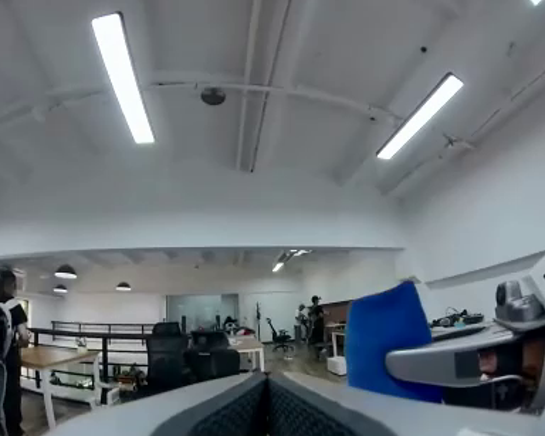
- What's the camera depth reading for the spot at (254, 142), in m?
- About 2.97 meters.
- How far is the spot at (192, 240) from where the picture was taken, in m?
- About 2.79 meters.
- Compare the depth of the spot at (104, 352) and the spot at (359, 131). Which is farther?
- The spot at (359, 131).
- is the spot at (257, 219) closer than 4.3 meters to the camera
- Yes.
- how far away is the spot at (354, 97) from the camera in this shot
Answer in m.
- About 2.47 meters.
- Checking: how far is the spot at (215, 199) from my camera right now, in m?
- About 3.13 meters.
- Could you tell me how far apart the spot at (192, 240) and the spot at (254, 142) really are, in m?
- About 1.58 meters.
